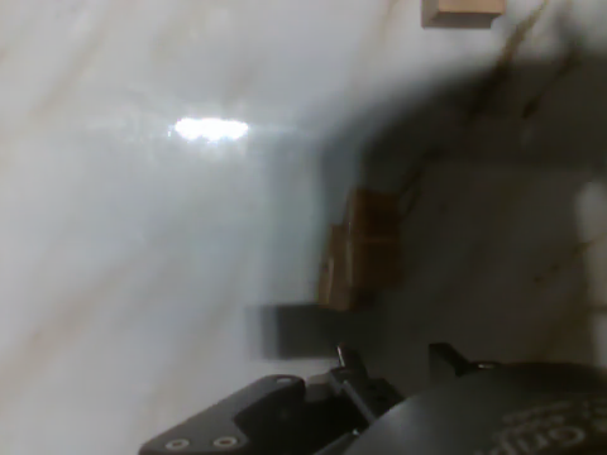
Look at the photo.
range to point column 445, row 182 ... 28.5 centimeters
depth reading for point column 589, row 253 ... 29.4 centimeters
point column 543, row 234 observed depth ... 29.1 centimeters
